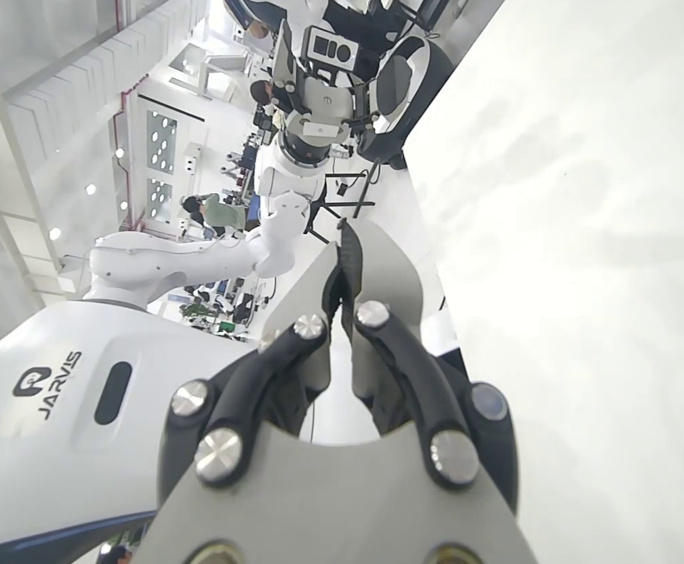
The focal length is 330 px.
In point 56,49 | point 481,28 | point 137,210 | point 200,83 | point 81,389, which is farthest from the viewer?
point 137,210

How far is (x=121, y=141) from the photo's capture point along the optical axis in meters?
5.361

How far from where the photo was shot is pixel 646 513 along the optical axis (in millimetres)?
212

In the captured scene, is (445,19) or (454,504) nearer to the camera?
(454,504)

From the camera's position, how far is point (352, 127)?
0.316m

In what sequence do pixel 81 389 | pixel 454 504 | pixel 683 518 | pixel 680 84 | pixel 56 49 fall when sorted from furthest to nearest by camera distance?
1. pixel 56 49
2. pixel 81 389
3. pixel 680 84
4. pixel 683 518
5. pixel 454 504

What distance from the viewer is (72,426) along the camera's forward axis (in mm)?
356

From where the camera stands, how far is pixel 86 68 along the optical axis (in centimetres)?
393.8

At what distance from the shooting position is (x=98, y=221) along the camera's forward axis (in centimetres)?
542.1

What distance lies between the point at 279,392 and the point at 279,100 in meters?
0.297

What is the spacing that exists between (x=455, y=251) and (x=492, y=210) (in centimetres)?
7.2

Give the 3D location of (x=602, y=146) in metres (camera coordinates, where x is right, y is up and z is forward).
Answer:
(0.244, 0.127, 0.265)

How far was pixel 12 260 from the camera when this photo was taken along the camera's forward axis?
4.205m

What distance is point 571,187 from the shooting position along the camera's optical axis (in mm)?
285

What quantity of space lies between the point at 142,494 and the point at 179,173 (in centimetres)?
672.0

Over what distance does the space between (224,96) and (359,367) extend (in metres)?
6.712

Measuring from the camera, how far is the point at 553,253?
292 millimetres

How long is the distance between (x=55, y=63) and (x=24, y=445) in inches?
233.56

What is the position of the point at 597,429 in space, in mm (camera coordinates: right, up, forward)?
(194, -109, 242)

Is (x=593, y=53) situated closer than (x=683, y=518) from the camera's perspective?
No

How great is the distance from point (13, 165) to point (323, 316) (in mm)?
5124

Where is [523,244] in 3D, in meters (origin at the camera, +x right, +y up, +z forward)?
(0.199, 0.043, 0.323)

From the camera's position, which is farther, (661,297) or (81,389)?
(81,389)
